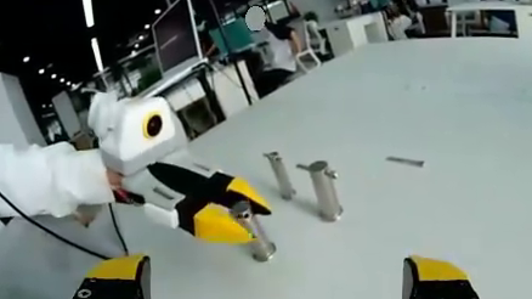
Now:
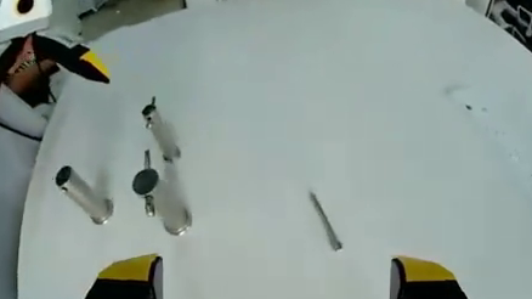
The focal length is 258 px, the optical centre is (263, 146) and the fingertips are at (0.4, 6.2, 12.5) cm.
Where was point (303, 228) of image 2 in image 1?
[396, 171]
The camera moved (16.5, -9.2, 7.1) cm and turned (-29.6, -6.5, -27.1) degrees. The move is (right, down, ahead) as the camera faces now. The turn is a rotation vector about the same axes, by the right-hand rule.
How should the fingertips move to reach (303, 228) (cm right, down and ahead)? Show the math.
Same point in image 1: (396, 171)
Lens distortion: too large to triangulate
Depth ≈ 18.9 cm
Right of the camera ≈ 3.0 cm
Down from the camera ≈ 6.3 cm
From the fingertips = (right, down, depth) − fingertips = (3.0, 6.3, 18.9) − (0.4, 6.2, 12.5) = (2.6, 0.1, 6.4) cm
Between the fingers? no
